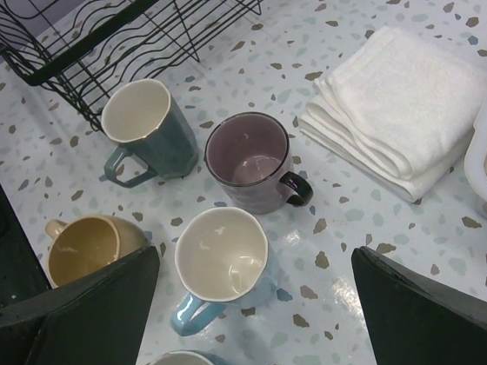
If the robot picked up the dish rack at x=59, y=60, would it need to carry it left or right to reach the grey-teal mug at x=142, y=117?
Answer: Right
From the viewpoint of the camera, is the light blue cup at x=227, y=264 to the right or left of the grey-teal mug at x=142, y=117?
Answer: Right
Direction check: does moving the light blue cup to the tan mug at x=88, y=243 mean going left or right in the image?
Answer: Left
